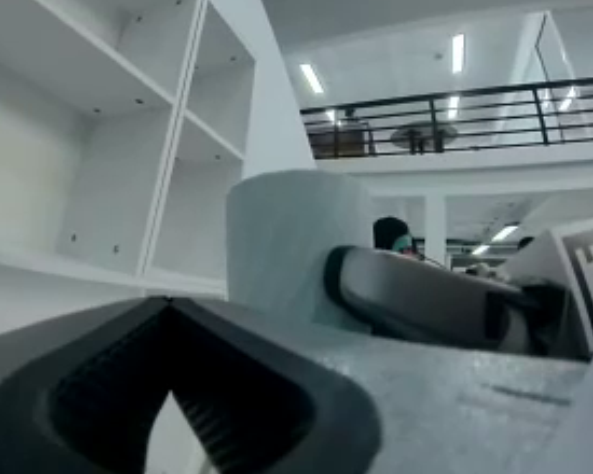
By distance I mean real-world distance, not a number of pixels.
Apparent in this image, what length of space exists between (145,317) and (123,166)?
0.512 metres

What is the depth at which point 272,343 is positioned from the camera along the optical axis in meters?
0.090

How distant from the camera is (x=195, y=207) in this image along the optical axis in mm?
782

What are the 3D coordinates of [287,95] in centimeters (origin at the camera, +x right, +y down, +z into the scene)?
(-1.4, -80.8, 182.8)

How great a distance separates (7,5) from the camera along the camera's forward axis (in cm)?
21.8

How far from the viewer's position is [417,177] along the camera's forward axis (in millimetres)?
3928

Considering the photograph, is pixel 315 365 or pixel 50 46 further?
pixel 50 46

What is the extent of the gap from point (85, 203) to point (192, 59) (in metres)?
0.361

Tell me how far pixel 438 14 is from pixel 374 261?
5.632 meters

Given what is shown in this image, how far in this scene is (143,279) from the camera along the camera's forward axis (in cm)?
48.4

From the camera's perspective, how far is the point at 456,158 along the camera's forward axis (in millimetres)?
3748

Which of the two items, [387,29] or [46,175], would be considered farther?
[387,29]

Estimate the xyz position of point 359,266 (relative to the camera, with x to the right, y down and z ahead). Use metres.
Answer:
(0.025, 0.012, 0.144)

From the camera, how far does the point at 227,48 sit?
29.13 inches

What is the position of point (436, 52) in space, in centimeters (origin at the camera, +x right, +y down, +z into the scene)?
(255.3, -283.7, 511.4)

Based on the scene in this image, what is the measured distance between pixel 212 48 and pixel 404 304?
817 mm

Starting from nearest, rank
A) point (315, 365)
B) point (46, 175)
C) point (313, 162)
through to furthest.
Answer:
point (315, 365) < point (46, 175) < point (313, 162)

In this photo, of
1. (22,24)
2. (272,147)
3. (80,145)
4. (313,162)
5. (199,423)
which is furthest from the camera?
(313,162)

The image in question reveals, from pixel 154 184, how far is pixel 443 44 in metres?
5.976

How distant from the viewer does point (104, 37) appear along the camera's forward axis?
0.548 metres

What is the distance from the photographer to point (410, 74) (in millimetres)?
5476

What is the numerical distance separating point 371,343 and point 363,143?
4589 mm

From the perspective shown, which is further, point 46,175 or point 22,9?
point 46,175
